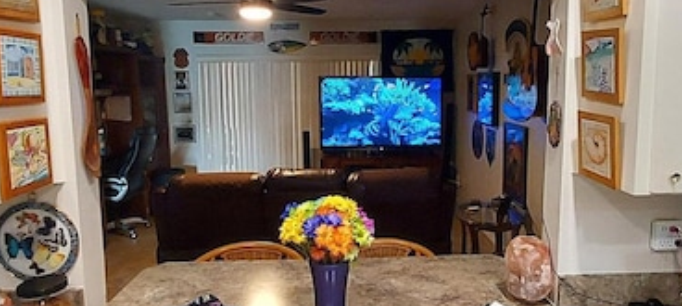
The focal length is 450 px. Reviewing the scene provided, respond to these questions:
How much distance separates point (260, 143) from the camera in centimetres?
555

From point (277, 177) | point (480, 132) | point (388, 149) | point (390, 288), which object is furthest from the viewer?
point (388, 149)

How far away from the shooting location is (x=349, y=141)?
5113mm

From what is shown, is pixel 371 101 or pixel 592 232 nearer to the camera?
pixel 592 232

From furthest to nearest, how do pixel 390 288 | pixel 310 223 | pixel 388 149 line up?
pixel 388 149
pixel 390 288
pixel 310 223

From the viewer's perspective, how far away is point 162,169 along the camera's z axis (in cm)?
522

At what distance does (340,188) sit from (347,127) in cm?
202

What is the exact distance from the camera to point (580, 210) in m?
1.47

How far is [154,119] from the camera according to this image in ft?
17.2

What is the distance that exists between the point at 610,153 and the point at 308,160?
4.45m

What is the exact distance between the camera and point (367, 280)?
177 cm

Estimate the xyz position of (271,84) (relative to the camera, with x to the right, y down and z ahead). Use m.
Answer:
(-0.82, -0.84, 5.41)

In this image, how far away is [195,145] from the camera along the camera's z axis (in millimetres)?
5602

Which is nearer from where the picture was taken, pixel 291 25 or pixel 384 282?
pixel 384 282

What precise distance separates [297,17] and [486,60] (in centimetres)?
227

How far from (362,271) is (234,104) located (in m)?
3.99

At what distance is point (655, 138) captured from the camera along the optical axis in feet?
3.66

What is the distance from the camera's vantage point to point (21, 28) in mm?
1303

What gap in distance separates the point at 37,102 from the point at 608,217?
1826 millimetres

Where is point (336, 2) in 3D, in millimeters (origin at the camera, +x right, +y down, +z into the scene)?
(-33, -1418, 4138)

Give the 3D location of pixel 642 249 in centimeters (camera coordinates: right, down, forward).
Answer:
(102, 32, 149)

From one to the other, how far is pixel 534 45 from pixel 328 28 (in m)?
3.08

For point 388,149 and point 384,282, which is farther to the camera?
point 388,149
